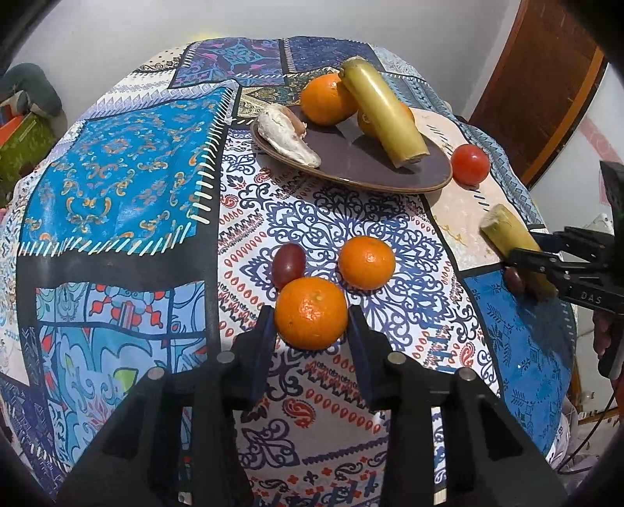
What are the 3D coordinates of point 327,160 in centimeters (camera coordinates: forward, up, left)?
(19.3, 7.6, -1.2)

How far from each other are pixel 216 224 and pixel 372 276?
99 millimetres

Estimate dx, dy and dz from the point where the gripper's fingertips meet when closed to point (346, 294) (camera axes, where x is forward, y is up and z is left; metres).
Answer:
(0.011, 0.009, -0.020)

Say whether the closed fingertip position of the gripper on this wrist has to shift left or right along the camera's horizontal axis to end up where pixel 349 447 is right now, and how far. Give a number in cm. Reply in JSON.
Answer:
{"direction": "right", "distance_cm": 1.9}

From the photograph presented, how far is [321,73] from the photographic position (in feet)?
1.062

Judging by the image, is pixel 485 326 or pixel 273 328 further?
pixel 485 326

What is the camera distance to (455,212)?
19.5 centimetres

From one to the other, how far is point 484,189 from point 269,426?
1.025ft

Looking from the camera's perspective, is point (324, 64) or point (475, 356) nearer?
point (475, 356)

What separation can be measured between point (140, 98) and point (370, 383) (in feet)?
1.445

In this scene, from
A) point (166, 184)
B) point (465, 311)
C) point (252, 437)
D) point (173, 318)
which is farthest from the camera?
point (166, 184)

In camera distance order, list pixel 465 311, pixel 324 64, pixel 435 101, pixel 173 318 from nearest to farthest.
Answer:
pixel 173 318 < pixel 465 311 < pixel 324 64 < pixel 435 101

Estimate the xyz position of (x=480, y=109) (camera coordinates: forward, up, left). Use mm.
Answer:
(1432, 1239, -1458)

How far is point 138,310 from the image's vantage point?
11.6cm

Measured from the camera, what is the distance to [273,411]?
99 mm

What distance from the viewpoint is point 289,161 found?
0.505 feet

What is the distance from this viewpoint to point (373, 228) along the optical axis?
0.172 metres

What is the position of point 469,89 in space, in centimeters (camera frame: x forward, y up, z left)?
(139.1, 140.4, -135.8)

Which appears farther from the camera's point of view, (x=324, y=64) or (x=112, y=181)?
(x=324, y=64)

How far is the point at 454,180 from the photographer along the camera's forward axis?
0.229 m

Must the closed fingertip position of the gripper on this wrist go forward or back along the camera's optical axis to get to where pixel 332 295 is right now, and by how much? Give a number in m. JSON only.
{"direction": "back", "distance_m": 0.021}

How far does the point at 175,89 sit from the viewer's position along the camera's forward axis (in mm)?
262

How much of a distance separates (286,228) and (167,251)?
83 mm

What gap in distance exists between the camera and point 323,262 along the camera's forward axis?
152mm

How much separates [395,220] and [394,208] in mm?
12

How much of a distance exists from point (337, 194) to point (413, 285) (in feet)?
0.288

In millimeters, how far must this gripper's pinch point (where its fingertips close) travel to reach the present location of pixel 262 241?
58
